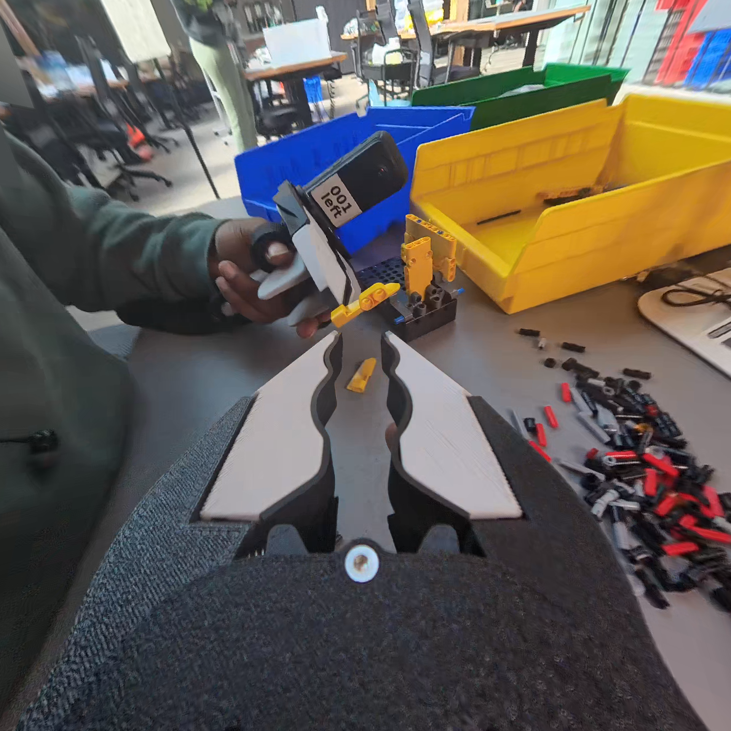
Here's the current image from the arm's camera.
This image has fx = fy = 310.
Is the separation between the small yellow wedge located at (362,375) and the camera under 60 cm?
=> yes
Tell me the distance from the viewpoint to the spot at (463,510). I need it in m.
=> About 0.064 m from the camera.
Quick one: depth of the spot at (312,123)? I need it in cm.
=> That's 248.3 cm.
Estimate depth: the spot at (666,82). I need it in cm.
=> That's 338.7 cm.
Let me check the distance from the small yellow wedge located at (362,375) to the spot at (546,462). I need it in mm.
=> 192 mm
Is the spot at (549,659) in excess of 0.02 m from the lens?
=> yes
